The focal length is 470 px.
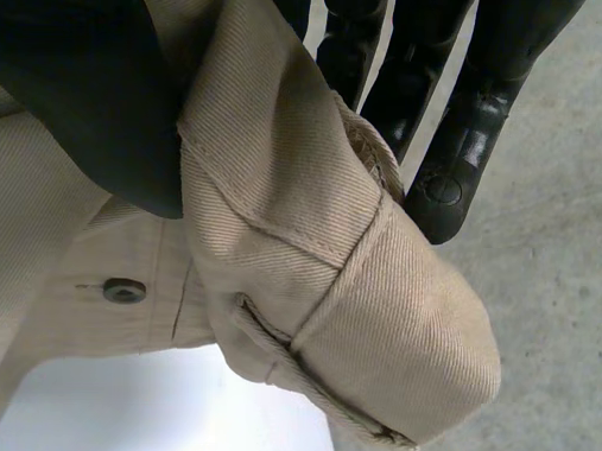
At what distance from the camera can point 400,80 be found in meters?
0.146

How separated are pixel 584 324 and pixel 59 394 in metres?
0.551

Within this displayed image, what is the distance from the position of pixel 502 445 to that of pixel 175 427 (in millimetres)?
397

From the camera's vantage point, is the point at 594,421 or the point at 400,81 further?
the point at 594,421

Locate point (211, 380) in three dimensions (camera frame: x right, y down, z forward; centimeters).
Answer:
(-8.3, 14.5, 43.4)

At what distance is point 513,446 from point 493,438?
0.023m

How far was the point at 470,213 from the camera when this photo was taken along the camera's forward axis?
632mm

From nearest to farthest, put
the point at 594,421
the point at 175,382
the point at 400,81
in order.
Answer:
the point at 400,81 < the point at 175,382 < the point at 594,421

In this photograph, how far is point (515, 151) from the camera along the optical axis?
2.058ft

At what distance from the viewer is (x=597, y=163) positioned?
58.7 cm

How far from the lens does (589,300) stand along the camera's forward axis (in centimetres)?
55.6

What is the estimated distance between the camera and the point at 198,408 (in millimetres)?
408

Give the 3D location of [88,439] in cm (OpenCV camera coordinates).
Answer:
(-13.9, 14.0, 29.8)

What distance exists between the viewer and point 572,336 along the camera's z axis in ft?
1.818

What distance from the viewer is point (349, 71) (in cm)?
15.2

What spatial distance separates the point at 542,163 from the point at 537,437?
335mm

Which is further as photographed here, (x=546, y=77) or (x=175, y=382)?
(x=546, y=77)

